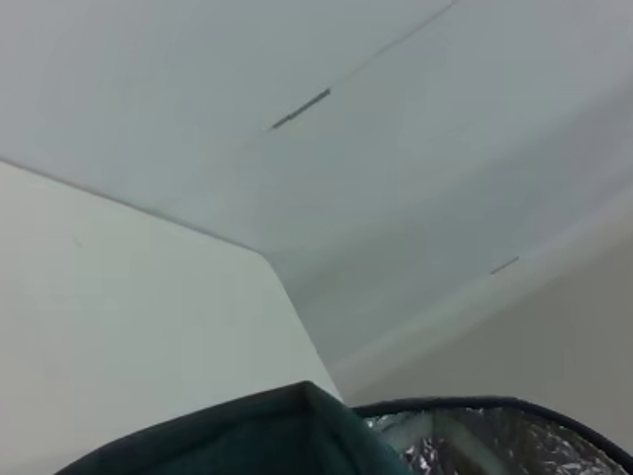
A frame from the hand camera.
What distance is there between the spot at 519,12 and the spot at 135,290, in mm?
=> 289
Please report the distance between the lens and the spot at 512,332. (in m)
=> 1.455
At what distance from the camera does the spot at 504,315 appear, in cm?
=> 146.0
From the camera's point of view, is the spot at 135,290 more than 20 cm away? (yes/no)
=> yes
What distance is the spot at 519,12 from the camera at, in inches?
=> 25.5
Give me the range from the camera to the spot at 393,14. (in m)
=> 0.577
